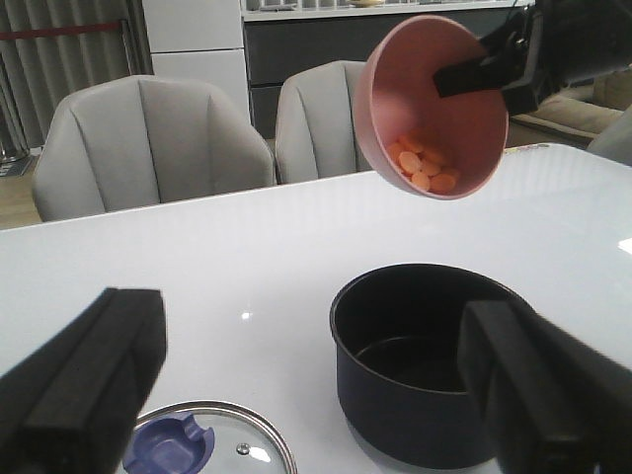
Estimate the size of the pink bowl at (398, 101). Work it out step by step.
Real span ≈ 13.7 cm
Edges: (412, 192), (453, 21)
Span in the image = √((453 − 412)² + (192 − 21)²) = 176 px
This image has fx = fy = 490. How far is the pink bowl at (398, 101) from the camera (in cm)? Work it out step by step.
Distance from the camera = focal length × real span ÷ span in the image = 490 × 13.7 ÷ 176 = 38.1 cm
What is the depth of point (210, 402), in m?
0.44
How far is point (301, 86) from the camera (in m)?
1.14
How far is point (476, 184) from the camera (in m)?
0.38
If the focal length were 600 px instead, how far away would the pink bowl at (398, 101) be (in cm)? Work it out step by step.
Distance from the camera = focal length × real span ÷ span in the image = 600 × 13.7 ÷ 176 = 46.7 cm
